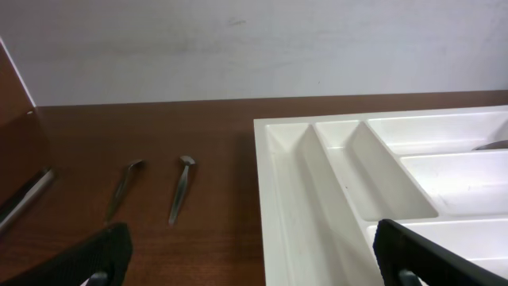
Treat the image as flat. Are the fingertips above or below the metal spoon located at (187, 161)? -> The fingertips appear below the metal spoon located at (187, 161) in the image.
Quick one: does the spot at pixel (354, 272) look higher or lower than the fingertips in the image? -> In the image, the spot at pixel (354, 272) appears lower than the fingertips.
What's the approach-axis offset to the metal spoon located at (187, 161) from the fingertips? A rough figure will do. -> 288 mm forward.
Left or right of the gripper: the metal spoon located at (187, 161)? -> Hmm, left.
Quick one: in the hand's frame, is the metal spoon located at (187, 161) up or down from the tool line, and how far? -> You'd move 136 mm down.
